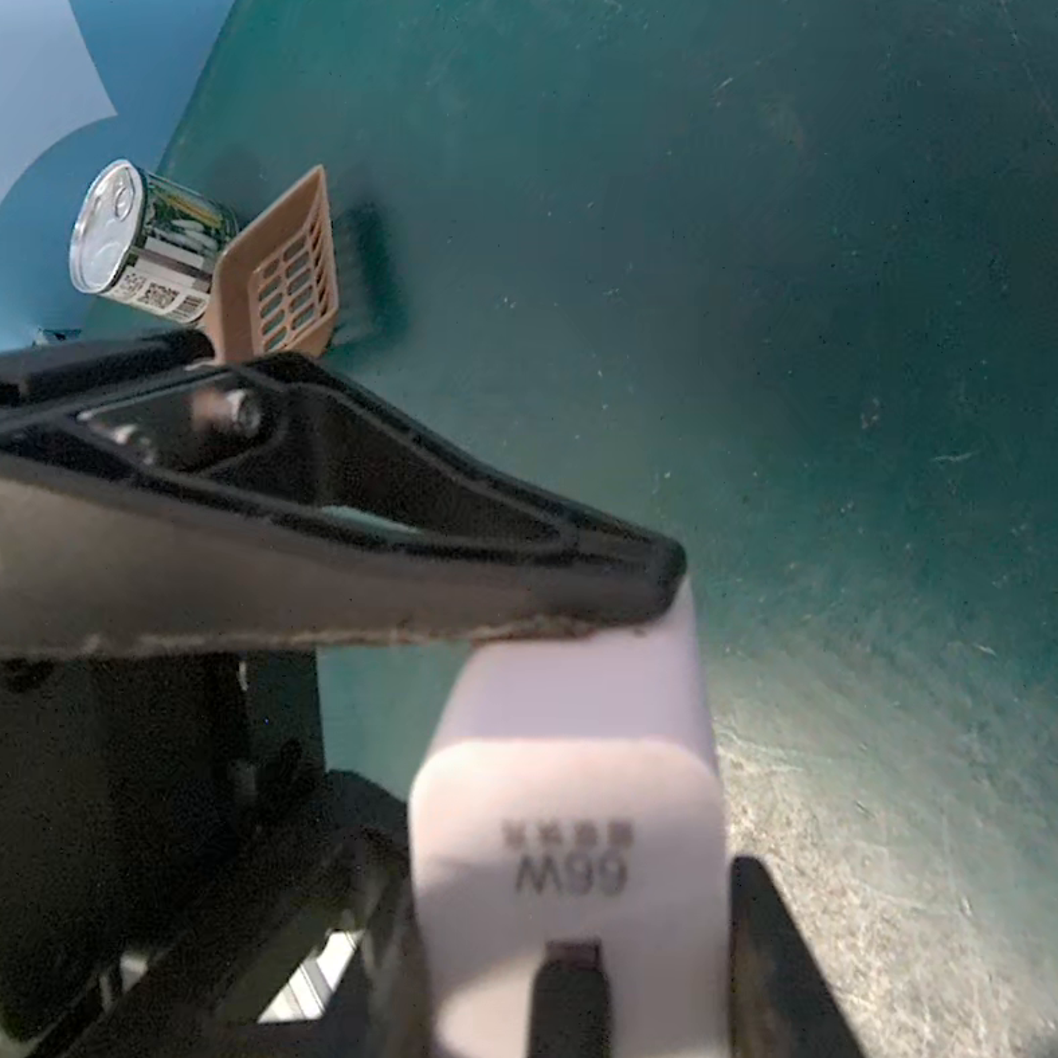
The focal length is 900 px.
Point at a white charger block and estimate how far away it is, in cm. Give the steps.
Location: (563, 806)
Edges: (422, 934), (727, 911)
Span in pixels = √((727 − 422)² + (934 − 911)²) = 306 px
Actual span ≈ 2.8 cm
Distance = focal length × actual span ÷ span in pixels = 900 × 2.8 ÷ 306 = 8.2 cm
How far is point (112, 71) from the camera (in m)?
0.620
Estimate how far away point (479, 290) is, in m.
0.414
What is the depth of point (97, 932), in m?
0.127
